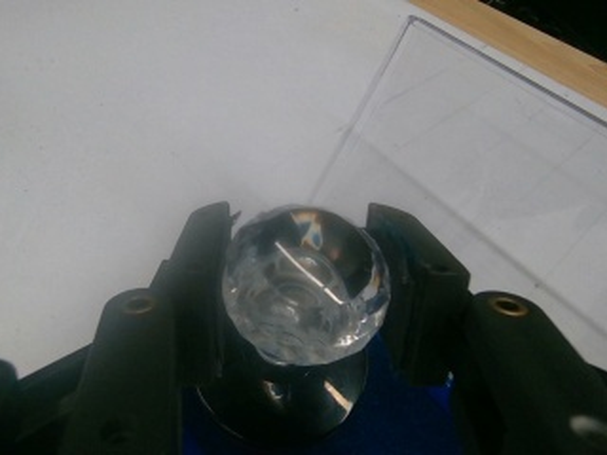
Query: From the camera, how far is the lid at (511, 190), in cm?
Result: about 21.8 cm
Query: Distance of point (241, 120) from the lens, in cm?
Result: about 22.1 cm
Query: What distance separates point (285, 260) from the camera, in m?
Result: about 0.088 m
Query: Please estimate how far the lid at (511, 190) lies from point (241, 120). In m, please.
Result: about 0.143 m
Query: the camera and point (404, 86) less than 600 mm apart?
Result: yes
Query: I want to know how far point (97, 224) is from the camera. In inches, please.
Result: about 6.7 in
